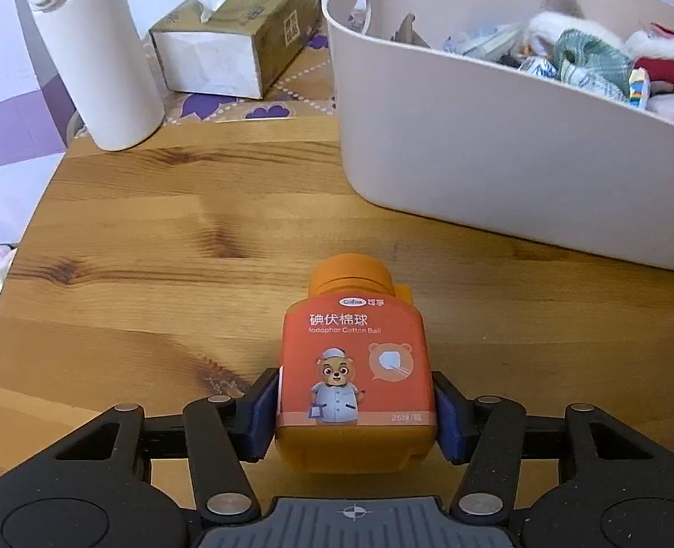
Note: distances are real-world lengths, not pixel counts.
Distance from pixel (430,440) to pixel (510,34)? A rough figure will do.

8 inches.

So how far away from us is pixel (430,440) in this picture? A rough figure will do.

5 inches.

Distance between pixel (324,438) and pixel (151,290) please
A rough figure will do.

6 inches.

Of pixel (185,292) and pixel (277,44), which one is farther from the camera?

Pixel (277,44).

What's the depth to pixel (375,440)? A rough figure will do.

5 inches.

